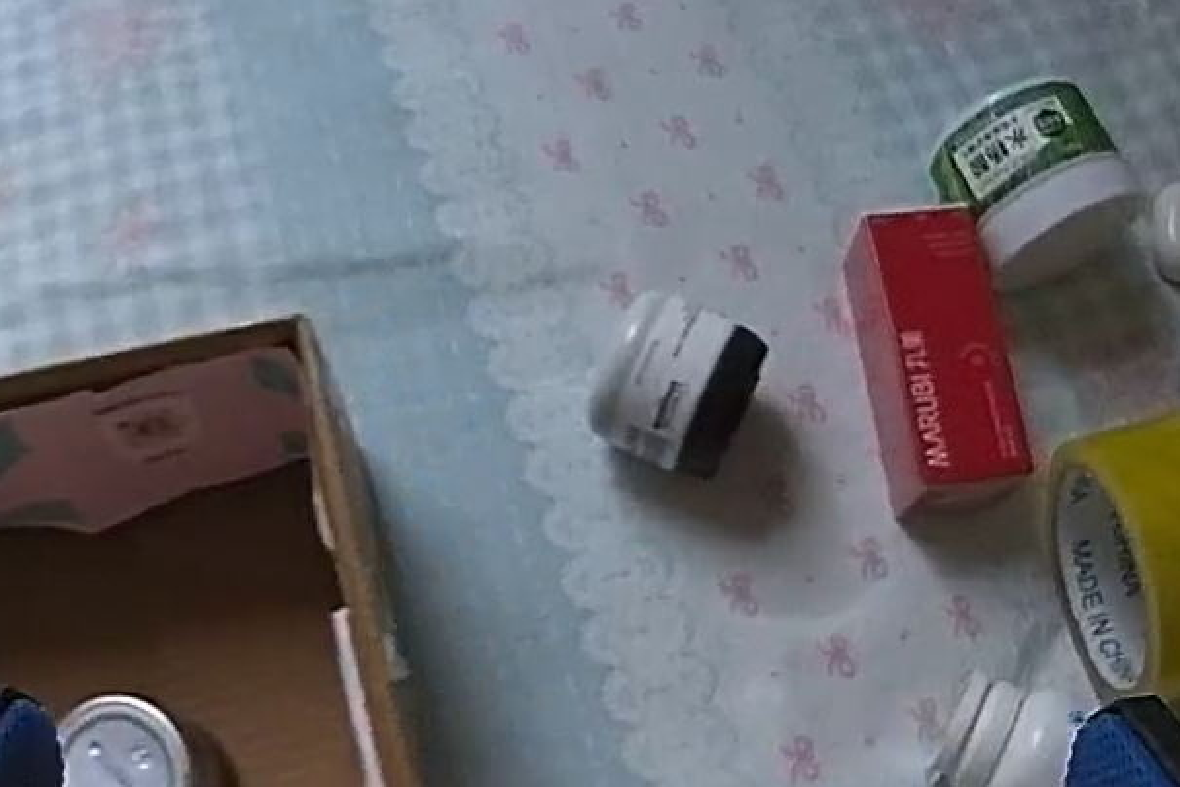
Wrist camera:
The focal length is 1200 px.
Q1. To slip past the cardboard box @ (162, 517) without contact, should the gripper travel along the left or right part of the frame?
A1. right

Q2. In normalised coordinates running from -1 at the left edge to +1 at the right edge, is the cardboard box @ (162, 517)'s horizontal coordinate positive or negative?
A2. negative

